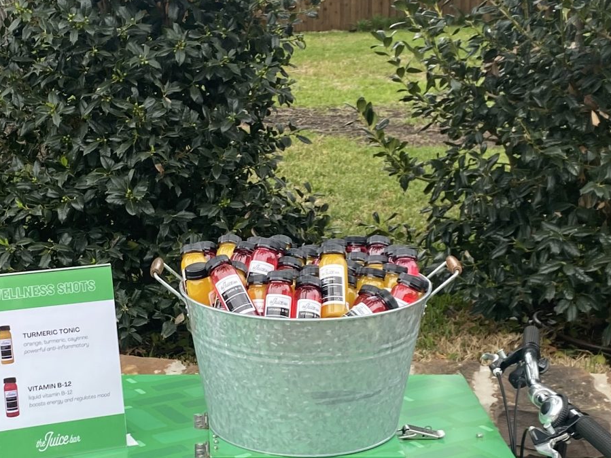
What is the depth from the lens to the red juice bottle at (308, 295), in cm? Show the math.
Edges: (309, 265), (308, 318)
True span parallel to the image plane ~ 9.2 cm
Span in pixels = sqrt((309 - 308)**2 + (318 - 265)**2) = 53 px
Focal length ~ 1220 px
Distance = focal length * true span / span in pixels = 1220 * 9.2 / 53 = 211.8 cm
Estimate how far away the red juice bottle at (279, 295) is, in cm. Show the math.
Edges: (283, 266), (278, 317)
True span parallel to the image plane ~ 9.0 cm
Span in pixels = sqrt((283 - 278)**2 + (317 - 266)**2) = 51 px
Distance = focal length * true span / span in pixels = 1220 * 9.0 / 51 = 215.3 cm
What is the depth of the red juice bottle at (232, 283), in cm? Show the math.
Edges: (231, 263), (231, 311)
True span parallel to the image plane ~ 8.5 cm
Span in pixels = 311 - 263 = 48 px
Distance = focal length * true span / span in pixels = 1220 * 8.5 / 48 = 216.0 cm
